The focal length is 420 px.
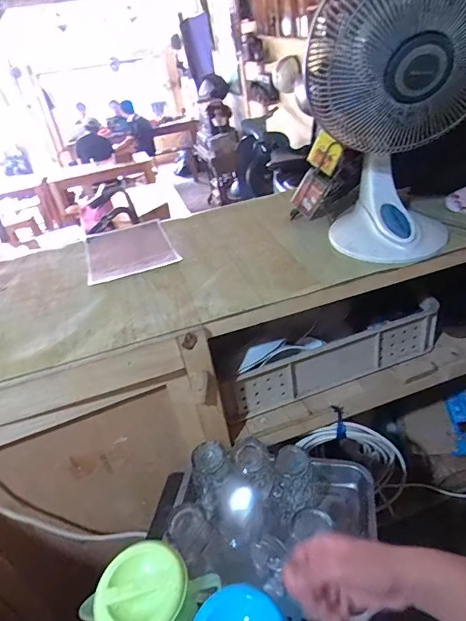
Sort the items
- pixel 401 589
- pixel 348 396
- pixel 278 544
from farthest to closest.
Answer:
pixel 348 396
pixel 278 544
pixel 401 589

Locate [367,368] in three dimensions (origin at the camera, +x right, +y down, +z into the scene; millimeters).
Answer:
(342, 147, 1056)

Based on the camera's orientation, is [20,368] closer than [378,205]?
Yes

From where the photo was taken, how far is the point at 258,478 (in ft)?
2.43

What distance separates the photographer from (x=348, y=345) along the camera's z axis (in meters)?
0.99

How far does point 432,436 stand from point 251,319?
1.01 metres

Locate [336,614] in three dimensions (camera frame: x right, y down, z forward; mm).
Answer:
(98, 287, 406)

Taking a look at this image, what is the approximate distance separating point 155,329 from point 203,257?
27.5cm

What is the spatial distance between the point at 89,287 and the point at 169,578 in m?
0.63

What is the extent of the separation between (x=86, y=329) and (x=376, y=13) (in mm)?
748

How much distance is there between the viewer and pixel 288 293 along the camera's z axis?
2.713 ft

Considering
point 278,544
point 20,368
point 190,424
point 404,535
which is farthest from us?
point 404,535

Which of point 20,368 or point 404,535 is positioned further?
point 404,535

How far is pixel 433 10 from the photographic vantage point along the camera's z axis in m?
0.65

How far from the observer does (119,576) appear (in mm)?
525

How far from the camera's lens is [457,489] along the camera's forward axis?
1402 millimetres

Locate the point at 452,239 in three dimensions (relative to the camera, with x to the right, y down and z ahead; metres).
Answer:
(0.493, -0.161, 0.916)

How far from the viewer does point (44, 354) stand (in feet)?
2.51

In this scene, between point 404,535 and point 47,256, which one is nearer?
point 47,256

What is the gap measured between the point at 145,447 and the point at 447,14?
3.280ft

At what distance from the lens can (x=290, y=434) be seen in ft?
3.33

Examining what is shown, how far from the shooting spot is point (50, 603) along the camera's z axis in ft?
3.25

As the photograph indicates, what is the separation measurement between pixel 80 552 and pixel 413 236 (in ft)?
3.38
